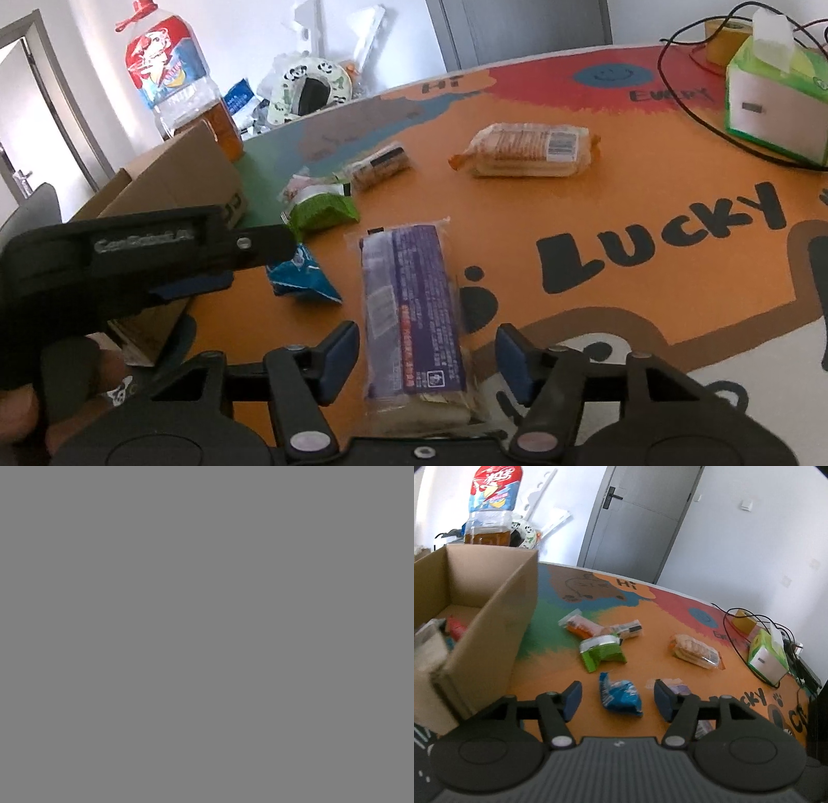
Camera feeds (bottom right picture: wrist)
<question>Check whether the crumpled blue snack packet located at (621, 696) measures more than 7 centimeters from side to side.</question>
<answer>no</answer>
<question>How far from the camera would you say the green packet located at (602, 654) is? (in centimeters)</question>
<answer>23 centimeters</answer>
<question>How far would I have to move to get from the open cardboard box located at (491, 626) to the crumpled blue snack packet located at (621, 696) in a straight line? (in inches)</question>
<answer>5 inches</answer>
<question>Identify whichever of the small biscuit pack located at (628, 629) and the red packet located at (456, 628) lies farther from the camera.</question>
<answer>the small biscuit pack</answer>
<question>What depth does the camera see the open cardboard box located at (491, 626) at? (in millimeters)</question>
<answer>102 millimeters</answer>
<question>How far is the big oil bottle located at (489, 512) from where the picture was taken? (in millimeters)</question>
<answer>249 millimeters</answer>
